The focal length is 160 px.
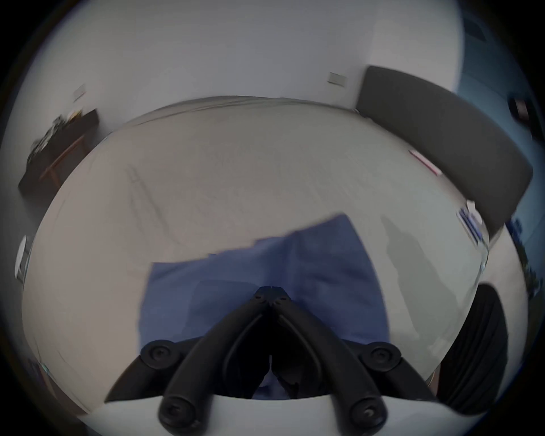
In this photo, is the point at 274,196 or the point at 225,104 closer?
the point at 274,196

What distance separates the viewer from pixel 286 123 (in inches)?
21.63

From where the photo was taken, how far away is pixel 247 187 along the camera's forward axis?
277mm

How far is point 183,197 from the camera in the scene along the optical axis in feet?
0.825

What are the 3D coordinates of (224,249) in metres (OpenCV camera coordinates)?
(-0.061, 0.038, 0.196)

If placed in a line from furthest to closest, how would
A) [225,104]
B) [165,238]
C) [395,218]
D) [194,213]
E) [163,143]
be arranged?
[225,104], [163,143], [395,218], [194,213], [165,238]

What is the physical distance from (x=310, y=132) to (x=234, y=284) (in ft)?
1.763

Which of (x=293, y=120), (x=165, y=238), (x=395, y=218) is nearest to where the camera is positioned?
(x=165, y=238)

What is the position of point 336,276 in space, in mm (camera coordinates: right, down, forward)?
(76, 69, 175)

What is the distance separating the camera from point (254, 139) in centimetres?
42.3

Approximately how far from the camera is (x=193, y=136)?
431 millimetres

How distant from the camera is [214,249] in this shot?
0.195 meters

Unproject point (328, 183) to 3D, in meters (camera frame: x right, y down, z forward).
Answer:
(0.111, -0.071, 0.305)

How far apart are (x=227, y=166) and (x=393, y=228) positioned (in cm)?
34.9

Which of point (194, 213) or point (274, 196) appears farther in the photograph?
point (274, 196)

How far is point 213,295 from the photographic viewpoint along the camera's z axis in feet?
0.489

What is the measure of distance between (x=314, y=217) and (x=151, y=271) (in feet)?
0.799

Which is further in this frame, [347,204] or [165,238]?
[347,204]

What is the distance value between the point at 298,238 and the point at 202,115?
74.5 centimetres

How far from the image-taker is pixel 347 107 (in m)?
1.173

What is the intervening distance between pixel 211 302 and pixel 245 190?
0.606 feet

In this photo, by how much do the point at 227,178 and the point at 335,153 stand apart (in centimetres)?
30.7

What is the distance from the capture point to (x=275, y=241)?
20.3cm
